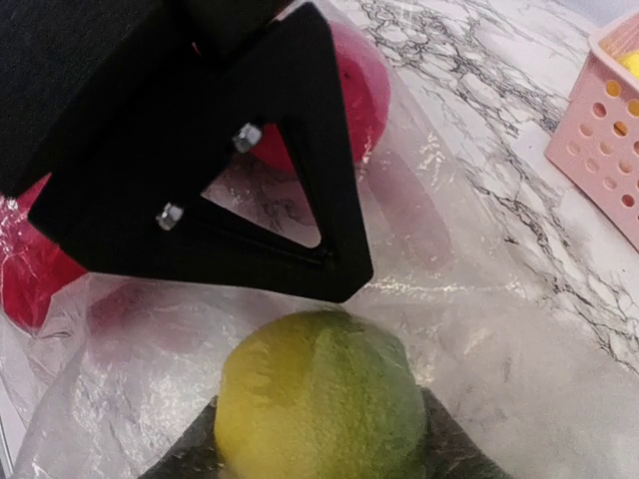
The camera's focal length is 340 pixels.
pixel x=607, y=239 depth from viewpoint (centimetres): 15
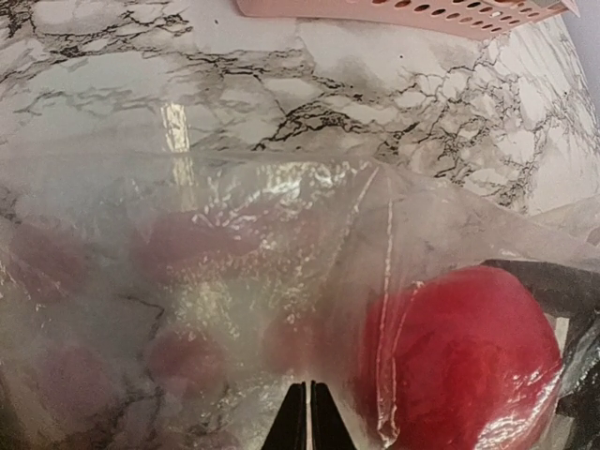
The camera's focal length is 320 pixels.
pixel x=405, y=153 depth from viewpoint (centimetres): 14
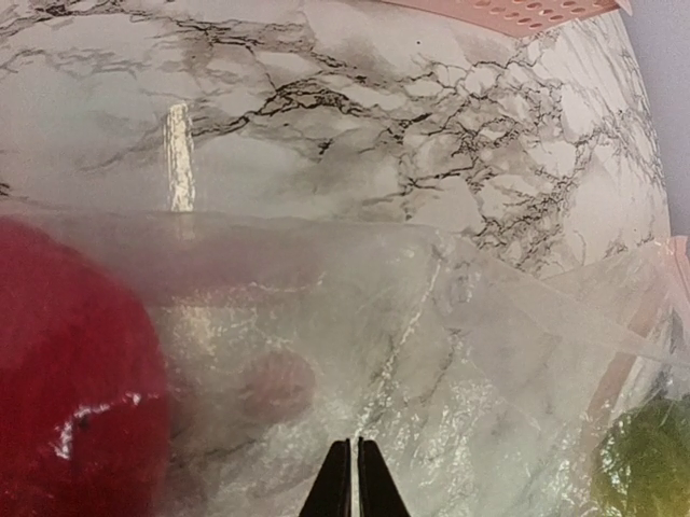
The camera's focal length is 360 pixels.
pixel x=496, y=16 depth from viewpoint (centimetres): 16
